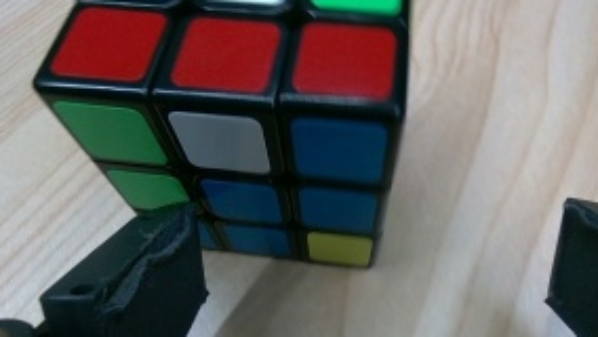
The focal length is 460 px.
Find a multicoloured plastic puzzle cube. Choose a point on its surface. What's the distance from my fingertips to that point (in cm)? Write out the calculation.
Where the fingertips would meet: at (388, 246), depth ≈ 11.2 cm
Multicoloured plastic puzzle cube: at (222, 87), depth ≈ 6.4 cm
Ahead = object depth - fingertip depth = 6.4 - 11.2 = -4.8 cm
Right of the fingertips ≈ -2.8 cm
Down from the fingertips ≈ -2.3 cm
Straight-line distance = sqrt(ahead^2 + right^2 + down^2) = sqrt((-4.8)^2 + (-2.8)^2 + (-2.3)^2) = 6.0 cm
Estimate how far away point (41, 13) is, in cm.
15.3
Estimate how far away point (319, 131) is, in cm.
7.2
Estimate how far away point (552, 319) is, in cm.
11.2
